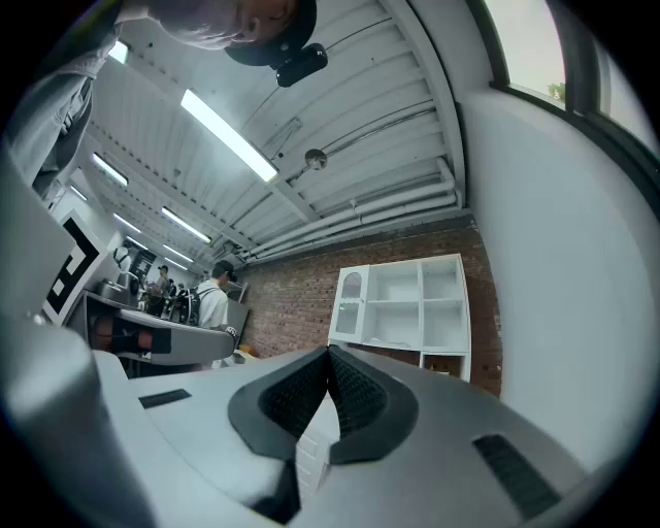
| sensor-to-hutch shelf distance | 1.07 m |
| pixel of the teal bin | not in view |
